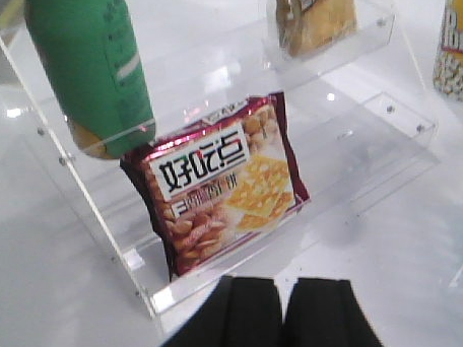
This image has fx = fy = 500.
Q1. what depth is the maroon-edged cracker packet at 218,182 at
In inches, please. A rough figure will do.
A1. about 16 in

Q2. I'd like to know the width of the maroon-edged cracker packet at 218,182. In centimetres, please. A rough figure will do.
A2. about 13 cm

